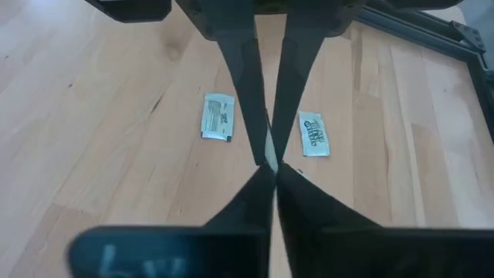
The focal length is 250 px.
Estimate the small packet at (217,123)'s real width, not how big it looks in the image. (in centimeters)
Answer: 3.5 centimeters
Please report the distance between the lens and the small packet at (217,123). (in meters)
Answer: 0.283 meters
